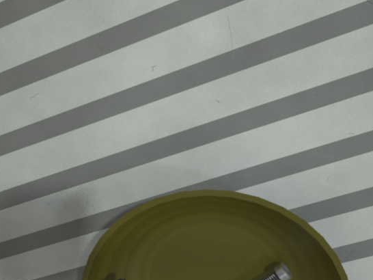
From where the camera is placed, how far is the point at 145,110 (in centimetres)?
16.4

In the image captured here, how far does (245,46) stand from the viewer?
0.151 m

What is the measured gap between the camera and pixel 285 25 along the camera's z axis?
147mm

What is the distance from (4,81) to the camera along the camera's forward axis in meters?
0.167

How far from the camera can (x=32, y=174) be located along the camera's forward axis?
17.9cm

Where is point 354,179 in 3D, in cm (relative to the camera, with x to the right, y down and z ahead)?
(8.6, 2.0, 16.2)

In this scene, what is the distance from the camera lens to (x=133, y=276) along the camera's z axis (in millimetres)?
181

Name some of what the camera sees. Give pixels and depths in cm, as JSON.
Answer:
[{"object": "bowl", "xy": [211, 256], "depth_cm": 17.7}]

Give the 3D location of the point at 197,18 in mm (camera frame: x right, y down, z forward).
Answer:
(5, -56, 150)

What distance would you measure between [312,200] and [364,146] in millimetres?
37

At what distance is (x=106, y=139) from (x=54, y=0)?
2.79 inches

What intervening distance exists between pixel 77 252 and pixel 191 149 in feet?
0.309

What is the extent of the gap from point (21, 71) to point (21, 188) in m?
0.065

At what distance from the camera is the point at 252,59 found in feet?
0.500

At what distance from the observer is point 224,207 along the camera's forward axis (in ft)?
0.520
